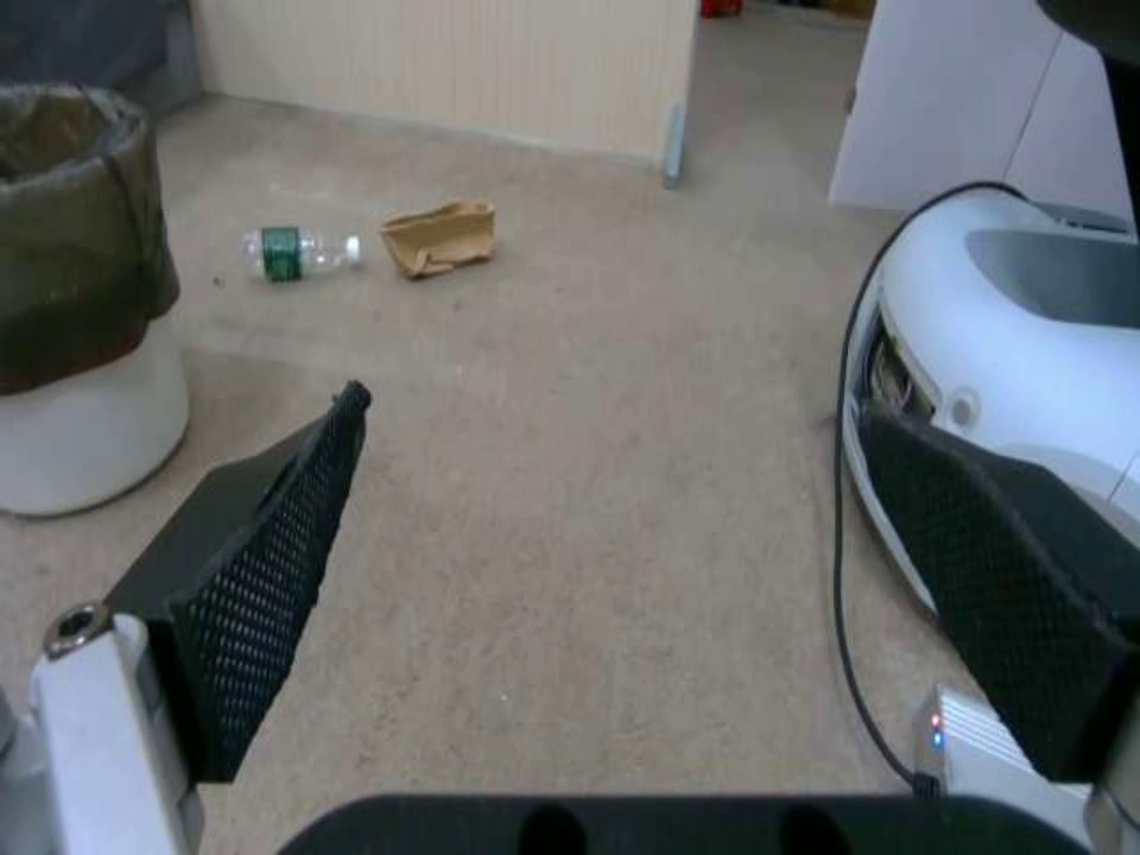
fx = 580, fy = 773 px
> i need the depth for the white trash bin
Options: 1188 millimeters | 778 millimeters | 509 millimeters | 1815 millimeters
509 millimeters
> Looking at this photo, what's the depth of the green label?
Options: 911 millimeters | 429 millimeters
911 millimeters
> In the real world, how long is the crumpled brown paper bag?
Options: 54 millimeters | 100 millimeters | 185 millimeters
185 millimeters
